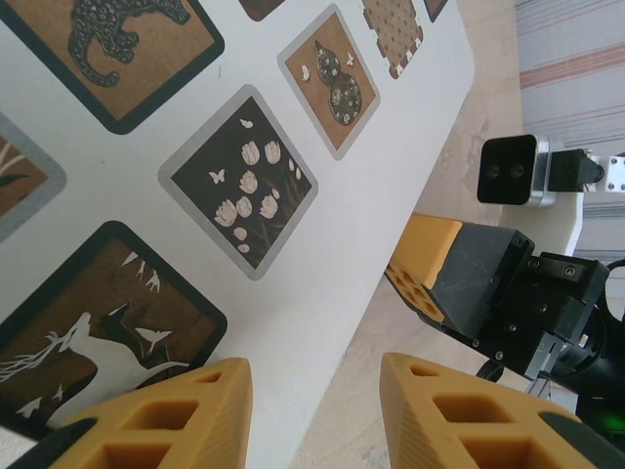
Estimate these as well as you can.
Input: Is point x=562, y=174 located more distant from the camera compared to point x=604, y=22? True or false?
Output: false
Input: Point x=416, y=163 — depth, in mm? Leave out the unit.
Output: 163
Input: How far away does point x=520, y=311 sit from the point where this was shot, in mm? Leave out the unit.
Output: 193
